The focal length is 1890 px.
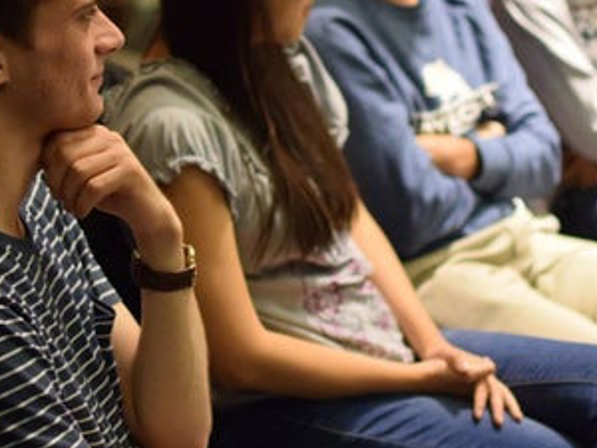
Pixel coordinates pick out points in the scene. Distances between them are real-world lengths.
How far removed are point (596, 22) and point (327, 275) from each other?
1057 mm

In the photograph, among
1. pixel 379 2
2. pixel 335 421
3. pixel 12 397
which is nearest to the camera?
pixel 12 397

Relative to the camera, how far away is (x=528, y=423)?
2.36m

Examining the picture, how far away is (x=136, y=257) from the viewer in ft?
6.05

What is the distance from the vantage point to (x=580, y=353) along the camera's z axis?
245 cm

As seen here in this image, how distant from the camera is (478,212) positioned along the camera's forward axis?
2.92m

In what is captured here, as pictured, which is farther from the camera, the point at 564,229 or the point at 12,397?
the point at 564,229

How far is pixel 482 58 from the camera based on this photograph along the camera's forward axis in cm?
306

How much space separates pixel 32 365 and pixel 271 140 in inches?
30.4

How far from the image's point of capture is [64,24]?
1683 millimetres

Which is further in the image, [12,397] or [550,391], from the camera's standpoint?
[550,391]

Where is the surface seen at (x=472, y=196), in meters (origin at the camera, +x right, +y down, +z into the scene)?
(0.26, -0.04, 2.84)

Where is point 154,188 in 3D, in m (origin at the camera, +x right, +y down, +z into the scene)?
(-0.14, -0.03, 1.82)

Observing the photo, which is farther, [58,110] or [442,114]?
[442,114]

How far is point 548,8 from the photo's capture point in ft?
10.5

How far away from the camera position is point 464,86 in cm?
298

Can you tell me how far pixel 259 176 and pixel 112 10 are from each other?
434 centimetres

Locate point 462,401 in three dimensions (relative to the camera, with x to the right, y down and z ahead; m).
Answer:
(0.21, 0.22, 2.38)

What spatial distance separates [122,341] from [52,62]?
1.05ft

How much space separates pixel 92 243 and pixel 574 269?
93 centimetres

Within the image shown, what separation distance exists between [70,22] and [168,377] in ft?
1.16

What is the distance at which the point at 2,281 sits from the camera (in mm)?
1636

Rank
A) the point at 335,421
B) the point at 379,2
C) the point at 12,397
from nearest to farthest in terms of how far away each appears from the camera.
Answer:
the point at 12,397 → the point at 335,421 → the point at 379,2
